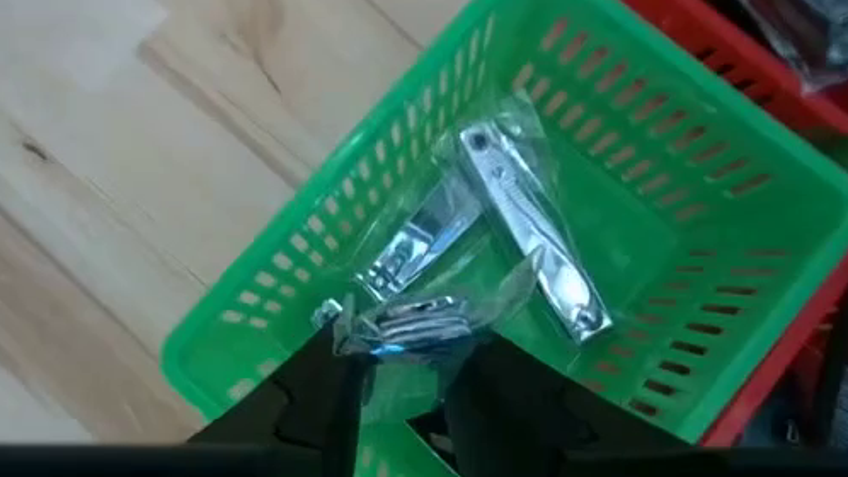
Operator: In which direction and by how much should the end effector translate sideways to align with the green basket at 717,217? No need to be exact.
Robot: 10 centimeters to the right
Operator: Determine the axial distance between the fingertips and the green basket at 717,217. No need to be exact.
Robot: about 7 centimeters
Operator: State the up/down offset of the red basket at 847,109 from the gripper's pointing line in the gripper's frame. No need to be exact.
Robot: 4 centimeters up
Operator: Would you need to slide right to line up with the red basket at 847,109? (Y/N)
Robot: Y
